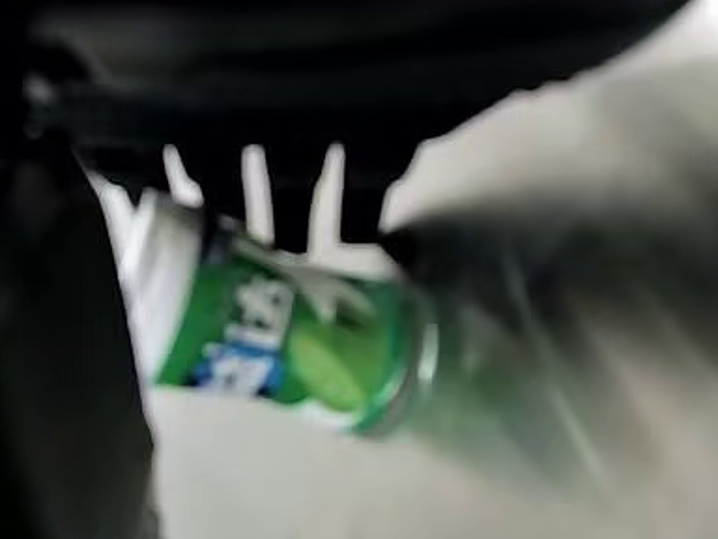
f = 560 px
Between the surface at (378, 319) and the surface at (58, 401), which is at greater depth?
The surface at (378, 319)
Relative to the camera, is the surface at (475, 538) farther off than the surface at (230, 246)? (Y/N)
Y
The surface at (378, 319) is how far from the surface at (230, 246)? Roughly is fine.
4cm
Work out how far the surface at (475, 538) is from the surface at (230, 257). Roughly is fine.
11cm
Measure the surface at (616, 131) to the surface at (653, 354), straight line. Roughly is fine.
6cm
The surface at (230, 257) and the surface at (616, 131): how much farther off is the second one? Roughly is fine.
4cm
What distance separates the surface at (653, 354) from the camera? Roughly is fine.
14cm
